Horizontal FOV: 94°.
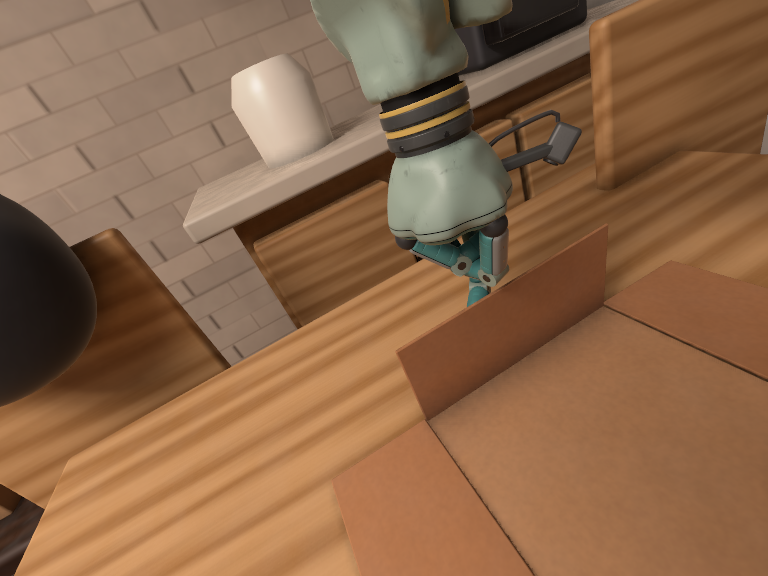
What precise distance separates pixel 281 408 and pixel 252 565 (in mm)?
159

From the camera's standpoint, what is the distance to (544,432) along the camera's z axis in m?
0.287

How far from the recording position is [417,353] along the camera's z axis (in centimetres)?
28.7

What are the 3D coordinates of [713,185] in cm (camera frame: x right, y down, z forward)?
(43.9, -13.7, 47.6)

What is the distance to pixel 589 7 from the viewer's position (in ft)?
4.335

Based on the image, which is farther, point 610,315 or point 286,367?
point 286,367

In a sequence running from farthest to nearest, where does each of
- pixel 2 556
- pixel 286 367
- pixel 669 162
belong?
pixel 2 556 > pixel 669 162 > pixel 286 367

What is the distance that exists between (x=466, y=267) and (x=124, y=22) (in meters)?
1.231

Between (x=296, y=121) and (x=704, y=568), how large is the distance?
0.873 meters

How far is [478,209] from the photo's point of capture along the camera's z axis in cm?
22.8

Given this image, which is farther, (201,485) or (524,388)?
(201,485)

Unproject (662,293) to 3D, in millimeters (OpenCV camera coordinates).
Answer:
(277, 5, 355)

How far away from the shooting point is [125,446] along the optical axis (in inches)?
18.52

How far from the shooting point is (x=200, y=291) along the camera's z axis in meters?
1.294

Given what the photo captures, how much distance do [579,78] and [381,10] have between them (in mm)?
1042

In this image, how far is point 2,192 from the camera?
39.12 inches

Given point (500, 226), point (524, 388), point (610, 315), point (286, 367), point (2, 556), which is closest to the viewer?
point (500, 226)

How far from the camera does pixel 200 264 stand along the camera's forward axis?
4.134 feet

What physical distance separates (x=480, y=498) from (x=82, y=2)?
4.555 feet

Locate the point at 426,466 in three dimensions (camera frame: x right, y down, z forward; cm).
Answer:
(3.5, 14.8, 29.6)

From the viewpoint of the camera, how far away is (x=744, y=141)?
2.096 feet

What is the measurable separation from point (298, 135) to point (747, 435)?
2.749 ft

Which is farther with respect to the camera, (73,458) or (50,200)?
(50,200)
